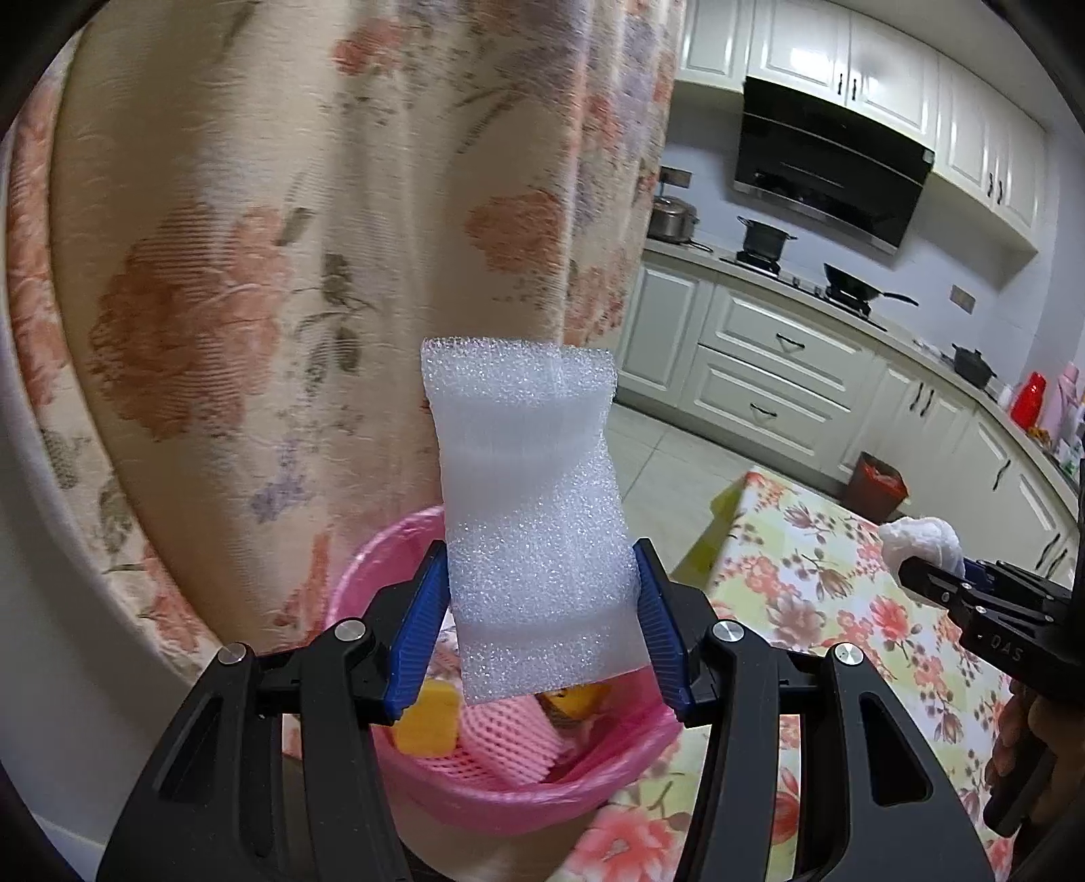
Question: Does the white foam block near (536, 516) have a width larger than 20 mm?
Answer: yes

Question: Tell me how far into the scene the floral curtain near (272, 272) sits, measured from the camera.
Answer: roughly 137 mm

Question: Which is nearer to the camera, would you say: the pink-lined trash bin near (380, 564) or the white foam block near (536, 516)?
Answer: the white foam block

